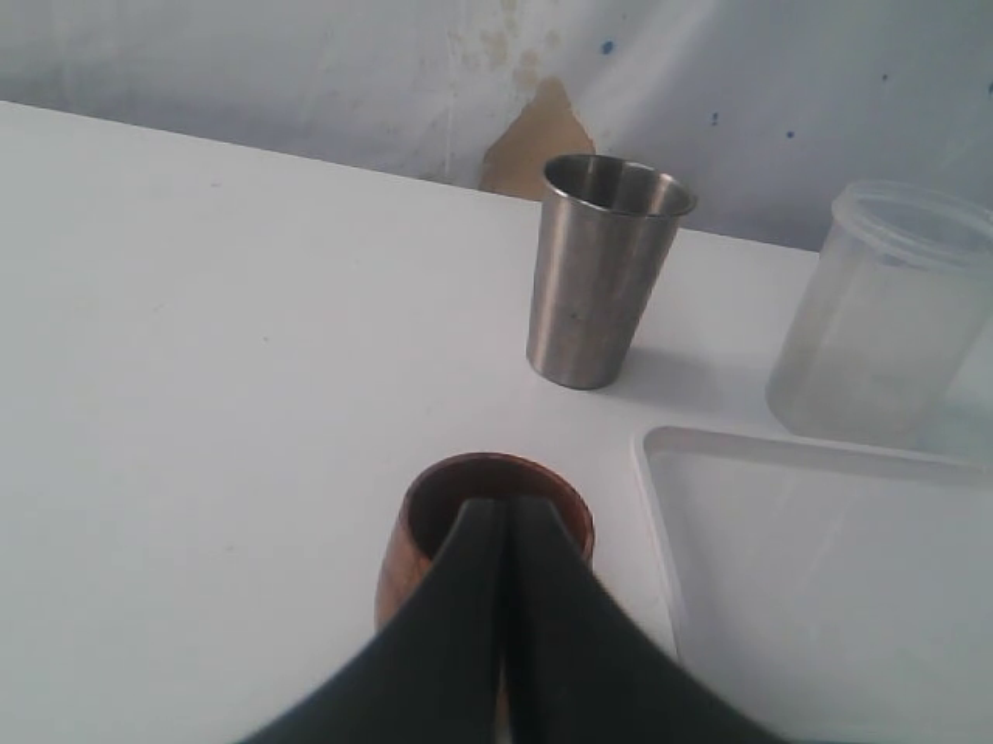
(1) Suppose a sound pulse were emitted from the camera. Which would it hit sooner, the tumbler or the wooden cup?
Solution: the wooden cup
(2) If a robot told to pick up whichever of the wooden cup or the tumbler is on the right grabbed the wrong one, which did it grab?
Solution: the wooden cup
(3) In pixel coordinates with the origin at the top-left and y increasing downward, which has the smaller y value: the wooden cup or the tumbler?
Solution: the tumbler
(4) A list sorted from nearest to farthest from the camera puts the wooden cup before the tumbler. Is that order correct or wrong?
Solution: correct
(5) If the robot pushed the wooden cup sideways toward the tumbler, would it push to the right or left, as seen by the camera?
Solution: right
